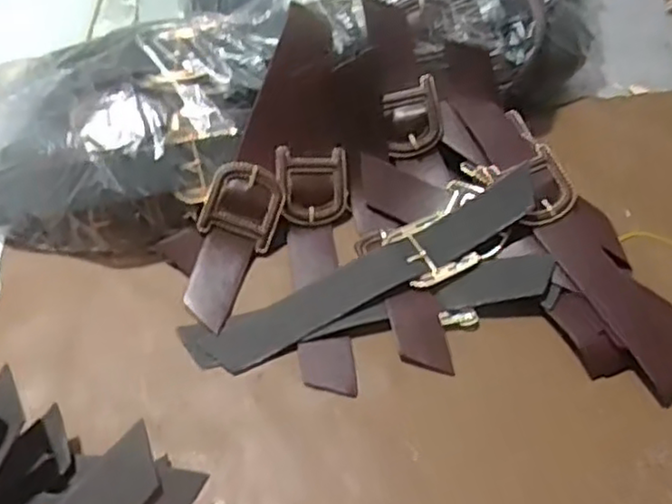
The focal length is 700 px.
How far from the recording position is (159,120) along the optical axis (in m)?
0.433

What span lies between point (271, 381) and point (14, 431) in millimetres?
137

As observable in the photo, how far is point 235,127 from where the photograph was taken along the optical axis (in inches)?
17.64

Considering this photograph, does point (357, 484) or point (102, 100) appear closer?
point (357, 484)

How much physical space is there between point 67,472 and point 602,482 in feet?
0.897

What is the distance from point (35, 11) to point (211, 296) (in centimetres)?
37.3

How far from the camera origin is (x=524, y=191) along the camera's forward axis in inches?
17.52

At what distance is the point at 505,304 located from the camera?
0.427m

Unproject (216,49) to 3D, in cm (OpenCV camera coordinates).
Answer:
(-7.8, -13.2, 45.5)

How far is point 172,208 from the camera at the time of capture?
0.439m

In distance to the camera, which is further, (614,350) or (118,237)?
(118,237)

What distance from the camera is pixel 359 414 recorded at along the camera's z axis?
15.37 inches

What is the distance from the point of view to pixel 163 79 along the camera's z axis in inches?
18.01

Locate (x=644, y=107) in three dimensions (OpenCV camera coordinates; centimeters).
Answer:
(24.9, -11.7, 56.3)

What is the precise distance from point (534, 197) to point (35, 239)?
0.322 meters

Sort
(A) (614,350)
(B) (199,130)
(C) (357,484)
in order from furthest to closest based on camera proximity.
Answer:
(B) (199,130), (A) (614,350), (C) (357,484)

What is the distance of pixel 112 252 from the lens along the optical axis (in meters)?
0.451

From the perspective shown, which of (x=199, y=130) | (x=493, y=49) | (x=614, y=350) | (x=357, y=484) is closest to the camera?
(x=357, y=484)

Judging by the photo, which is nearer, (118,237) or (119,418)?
(119,418)

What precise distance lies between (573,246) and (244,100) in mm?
229

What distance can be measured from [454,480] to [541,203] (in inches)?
7.38

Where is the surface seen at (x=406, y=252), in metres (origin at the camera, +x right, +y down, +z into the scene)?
(0.045, 0.000, 0.445)

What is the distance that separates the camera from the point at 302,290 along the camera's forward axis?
1.411 feet
